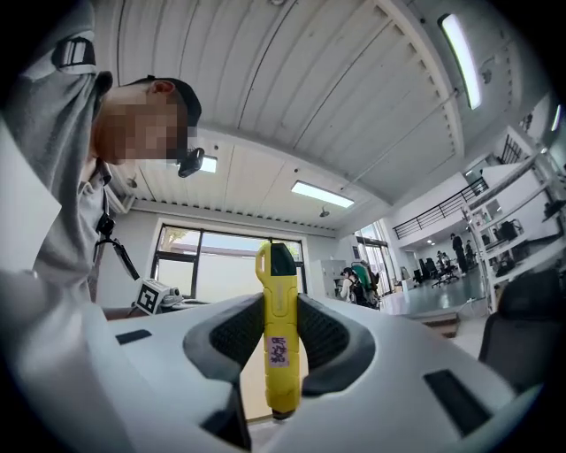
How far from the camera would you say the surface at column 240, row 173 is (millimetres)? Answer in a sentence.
The surface at column 240, row 173 has a depth from the camera of 1907 millimetres.

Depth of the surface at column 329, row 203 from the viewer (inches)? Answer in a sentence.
The surface at column 329, row 203 appears at a camera distance of 109.6 inches.

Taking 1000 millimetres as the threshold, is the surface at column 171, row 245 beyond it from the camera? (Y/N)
Y.

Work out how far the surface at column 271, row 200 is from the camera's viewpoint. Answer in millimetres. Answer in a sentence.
The estimated depth of the surface at column 271, row 200 from the camera is 2578 millimetres.

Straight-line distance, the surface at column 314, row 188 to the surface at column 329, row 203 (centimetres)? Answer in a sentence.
The surface at column 314, row 188 and the surface at column 329, row 203 sit about 116.0 centimetres from each other.

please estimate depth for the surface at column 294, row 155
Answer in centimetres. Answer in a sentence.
The depth of the surface at column 294, row 155 is 151.0 centimetres.

